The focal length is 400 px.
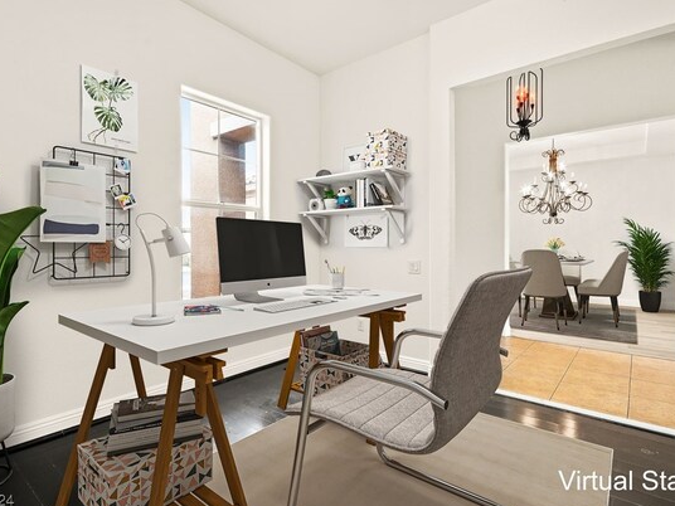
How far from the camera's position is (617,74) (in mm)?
3886

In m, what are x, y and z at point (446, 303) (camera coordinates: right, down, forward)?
(0.81, 0.38, 2.96)

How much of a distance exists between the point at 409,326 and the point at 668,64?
345 cm

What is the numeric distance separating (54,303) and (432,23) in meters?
3.13

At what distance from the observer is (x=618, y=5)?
88.4 inches

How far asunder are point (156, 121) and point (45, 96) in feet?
1.99

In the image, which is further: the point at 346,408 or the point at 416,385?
the point at 346,408

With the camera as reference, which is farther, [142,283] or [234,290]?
[142,283]

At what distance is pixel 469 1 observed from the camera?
2743 mm

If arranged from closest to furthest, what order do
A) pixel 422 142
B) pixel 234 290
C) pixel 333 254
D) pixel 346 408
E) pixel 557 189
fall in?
pixel 346 408 → pixel 234 290 → pixel 422 142 → pixel 333 254 → pixel 557 189

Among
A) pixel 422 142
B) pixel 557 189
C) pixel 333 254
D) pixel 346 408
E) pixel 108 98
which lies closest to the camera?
pixel 346 408

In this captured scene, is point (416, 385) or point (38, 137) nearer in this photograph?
point (416, 385)

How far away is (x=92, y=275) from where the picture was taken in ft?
7.65

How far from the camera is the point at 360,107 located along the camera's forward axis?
360 centimetres

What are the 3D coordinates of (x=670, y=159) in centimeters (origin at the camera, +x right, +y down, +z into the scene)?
(552, -156, 650)

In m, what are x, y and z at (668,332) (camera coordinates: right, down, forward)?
(3.93, 0.95, 4.69)

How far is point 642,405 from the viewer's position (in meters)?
2.53

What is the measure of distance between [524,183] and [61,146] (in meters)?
7.63

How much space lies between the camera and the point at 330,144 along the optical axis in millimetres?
3823

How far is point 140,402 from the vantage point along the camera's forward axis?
1664mm

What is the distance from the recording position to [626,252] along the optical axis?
16.6 feet

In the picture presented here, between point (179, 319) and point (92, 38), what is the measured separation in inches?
72.7

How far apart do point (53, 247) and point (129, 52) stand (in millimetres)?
1268
